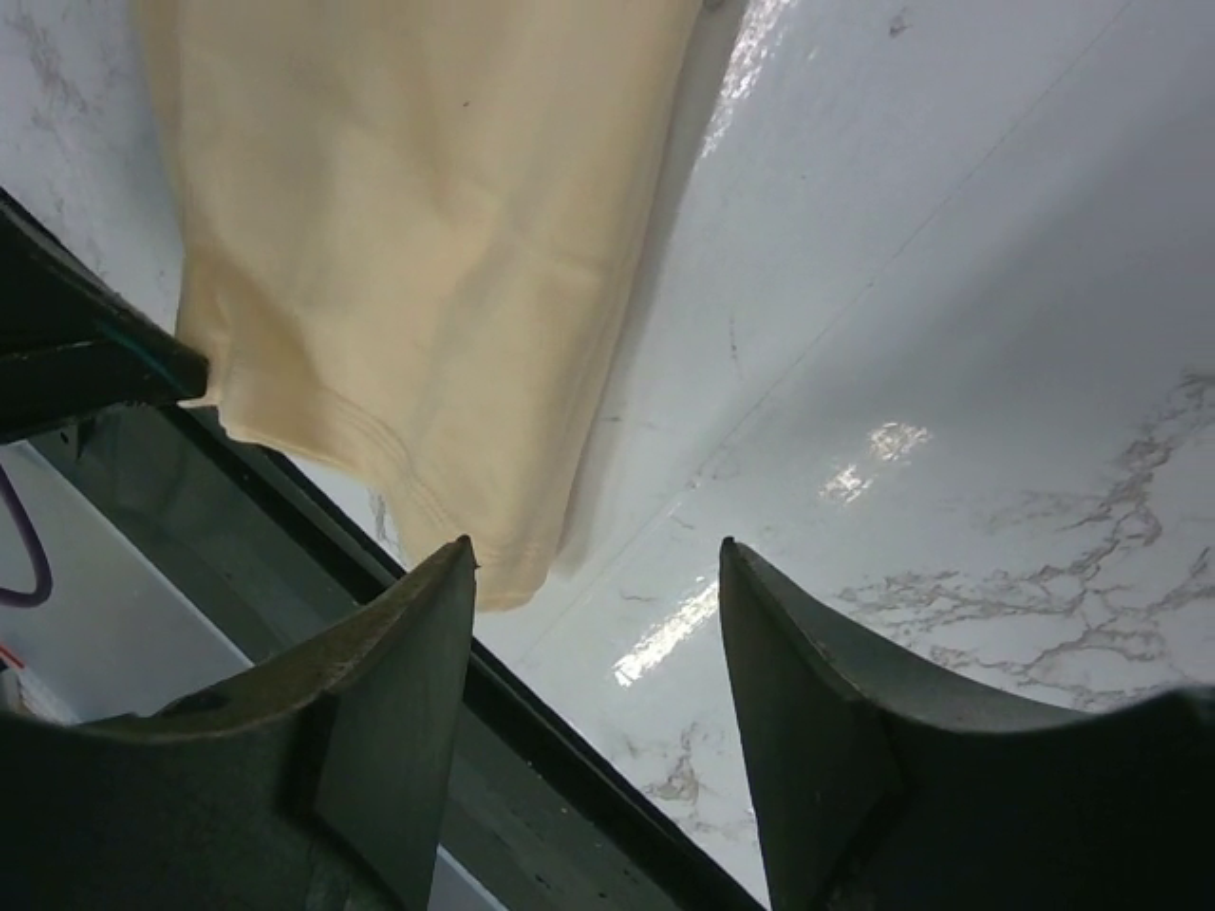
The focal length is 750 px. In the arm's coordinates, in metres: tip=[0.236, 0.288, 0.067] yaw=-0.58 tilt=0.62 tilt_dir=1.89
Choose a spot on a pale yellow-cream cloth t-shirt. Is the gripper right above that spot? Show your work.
Pale yellow-cream cloth t-shirt: at (414, 179)
Spot straight below the gripper: (702, 447)
Offset right in the picture ≈ -0.078 m
Offset up in the picture ≈ 0.062 m
Picture right, in the arm's axes = (cos(yaw), sin(yaw)) = (cos(-0.58), sin(-0.58)) = (0.836, -0.548)
Picture up, in the arm's axes = (-sin(yaw), cos(yaw)) = (0.548, 0.836)
Move = offset right × picture right + offset up × picture up = -0.078 × (0.836, -0.548) + 0.062 × (0.548, 0.836) = (-0.031, 0.095) m
Target = tip + move = (0.236, 0.288) + (-0.031, 0.095) = (0.205, 0.383) m
Distance to move = √((-0.031)² + 0.095²) = 0.100 m
Lined up (within 0.02 m)? 0.100 ≥ 0.02, so no
